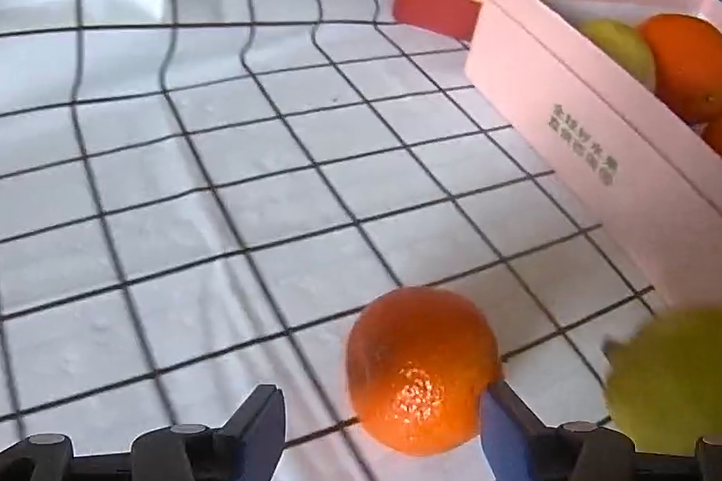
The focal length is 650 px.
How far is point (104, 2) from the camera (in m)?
0.267
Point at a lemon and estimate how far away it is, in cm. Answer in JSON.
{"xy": [720, 369], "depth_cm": 14.5}
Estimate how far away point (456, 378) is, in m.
0.160
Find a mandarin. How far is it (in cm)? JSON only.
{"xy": [697, 66], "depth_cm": 32.1}
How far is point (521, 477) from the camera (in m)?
0.106
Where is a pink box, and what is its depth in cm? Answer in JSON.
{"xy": [697, 230], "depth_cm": 23.4}
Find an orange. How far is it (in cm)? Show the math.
Position in the image: (419, 350)
Edge pixels: (409, 288), (436, 452)
Size in the image = sqrt((436 - 409)^2 + (452 - 288)^2) = 166 px
Actual size ≈ 4.5 cm
Distance = focal length * actual size / size in the image = 650 * 4.5 / 166 = 17.6 cm
